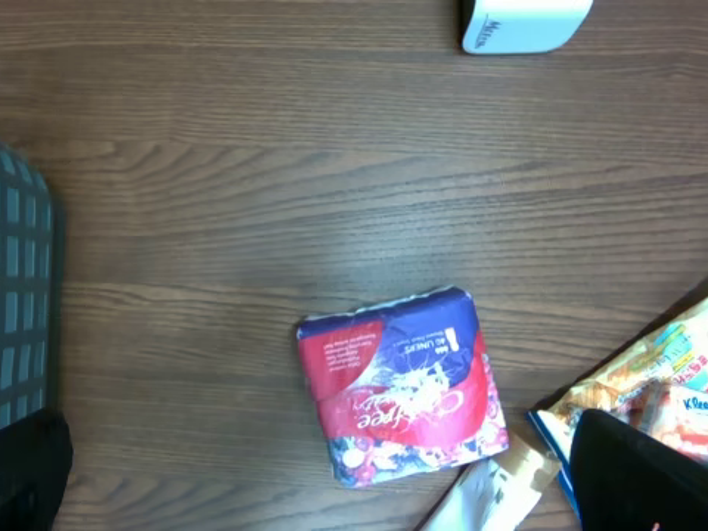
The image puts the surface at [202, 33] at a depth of 42 cm.
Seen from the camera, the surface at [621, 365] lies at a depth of 40 cm.
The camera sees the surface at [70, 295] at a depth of 39 cm.
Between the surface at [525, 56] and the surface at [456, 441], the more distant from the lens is the surface at [525, 56].
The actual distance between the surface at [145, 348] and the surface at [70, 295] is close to 8 cm.
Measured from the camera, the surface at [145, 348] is 39 cm away.
